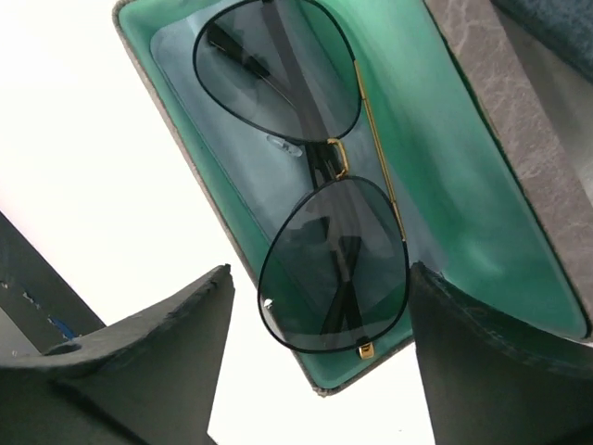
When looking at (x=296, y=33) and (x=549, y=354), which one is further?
(x=296, y=33)

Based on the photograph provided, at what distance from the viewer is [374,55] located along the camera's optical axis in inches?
5.28

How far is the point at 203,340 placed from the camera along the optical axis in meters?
0.11

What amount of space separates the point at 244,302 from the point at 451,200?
0.14 metres

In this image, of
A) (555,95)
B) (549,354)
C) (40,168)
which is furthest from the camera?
(40,168)

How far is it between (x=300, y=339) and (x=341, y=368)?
20 millimetres

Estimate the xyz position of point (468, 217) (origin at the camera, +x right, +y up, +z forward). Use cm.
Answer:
(5.7, 0.2, 12.9)

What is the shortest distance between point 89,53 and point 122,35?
4.56 inches

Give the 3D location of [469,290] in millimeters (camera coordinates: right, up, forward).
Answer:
(63, -25, 142)

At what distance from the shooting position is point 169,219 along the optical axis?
0.25m

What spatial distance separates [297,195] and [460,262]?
6.4 centimetres

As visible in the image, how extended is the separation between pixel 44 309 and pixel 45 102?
193 millimetres

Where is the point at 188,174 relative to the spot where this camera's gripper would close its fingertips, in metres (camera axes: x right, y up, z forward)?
(-0.068, 0.044, 0.078)

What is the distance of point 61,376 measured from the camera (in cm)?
5.3

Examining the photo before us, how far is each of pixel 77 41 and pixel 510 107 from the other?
9.60 inches

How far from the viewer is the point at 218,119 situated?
151 mm

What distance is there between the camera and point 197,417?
0.352 feet

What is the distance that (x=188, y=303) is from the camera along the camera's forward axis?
104 millimetres

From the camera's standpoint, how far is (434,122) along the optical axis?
124 millimetres

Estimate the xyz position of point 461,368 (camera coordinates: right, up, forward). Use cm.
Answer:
(3.8, -3.3, 8.9)

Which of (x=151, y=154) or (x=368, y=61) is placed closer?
(x=368, y=61)

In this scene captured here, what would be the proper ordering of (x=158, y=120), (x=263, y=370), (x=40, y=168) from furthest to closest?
1. (x=40, y=168)
2. (x=263, y=370)
3. (x=158, y=120)

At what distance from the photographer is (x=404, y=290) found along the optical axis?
14.8 centimetres

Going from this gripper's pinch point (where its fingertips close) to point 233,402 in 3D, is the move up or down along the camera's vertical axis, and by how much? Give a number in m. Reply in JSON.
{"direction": "down", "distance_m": 0.104}

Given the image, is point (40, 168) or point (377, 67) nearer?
point (377, 67)

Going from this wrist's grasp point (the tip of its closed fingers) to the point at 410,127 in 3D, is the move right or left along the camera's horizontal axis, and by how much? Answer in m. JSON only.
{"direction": "right", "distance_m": 0.031}

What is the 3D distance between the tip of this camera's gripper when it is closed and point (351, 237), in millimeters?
17
